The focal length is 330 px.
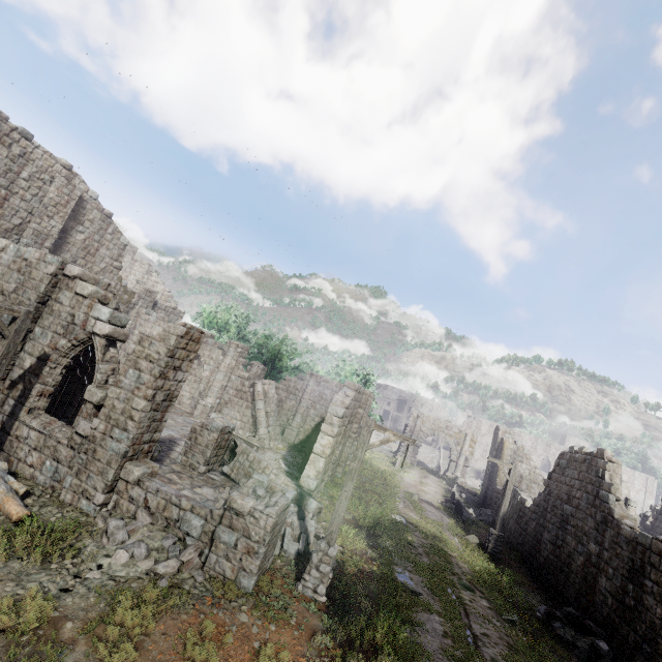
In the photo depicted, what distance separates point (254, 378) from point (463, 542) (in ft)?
64.0

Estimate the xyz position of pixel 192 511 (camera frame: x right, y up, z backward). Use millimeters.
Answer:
(-3676, -4806, -8812)

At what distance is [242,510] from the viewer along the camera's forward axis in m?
8.29

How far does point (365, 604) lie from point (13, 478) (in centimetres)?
1019

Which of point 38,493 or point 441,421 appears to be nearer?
point 38,493

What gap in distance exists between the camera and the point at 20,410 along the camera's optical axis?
10.4m

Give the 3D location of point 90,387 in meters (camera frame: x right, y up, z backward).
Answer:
(-7.37, -1.73, -10.15)

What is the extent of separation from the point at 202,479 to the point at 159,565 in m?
6.09

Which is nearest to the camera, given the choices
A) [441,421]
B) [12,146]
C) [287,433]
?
[12,146]

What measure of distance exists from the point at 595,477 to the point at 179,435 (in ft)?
66.3

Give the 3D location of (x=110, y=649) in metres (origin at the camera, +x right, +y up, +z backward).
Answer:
(-3.63, -5.23, -5.45)

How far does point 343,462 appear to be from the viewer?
21.7 metres

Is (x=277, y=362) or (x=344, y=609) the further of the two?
(x=277, y=362)

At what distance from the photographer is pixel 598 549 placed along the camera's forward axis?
13.1 meters

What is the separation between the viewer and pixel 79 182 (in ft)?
67.1

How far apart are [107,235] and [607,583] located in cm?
3231

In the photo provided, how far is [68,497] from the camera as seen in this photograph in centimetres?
916

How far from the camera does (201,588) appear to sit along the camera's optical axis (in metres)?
7.55

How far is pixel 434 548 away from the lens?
1493cm

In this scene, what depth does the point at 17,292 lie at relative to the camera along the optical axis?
11156 millimetres

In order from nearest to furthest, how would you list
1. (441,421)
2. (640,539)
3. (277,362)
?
1. (640,539)
2. (277,362)
3. (441,421)

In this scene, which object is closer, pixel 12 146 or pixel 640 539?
pixel 640 539

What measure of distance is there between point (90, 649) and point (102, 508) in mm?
4442
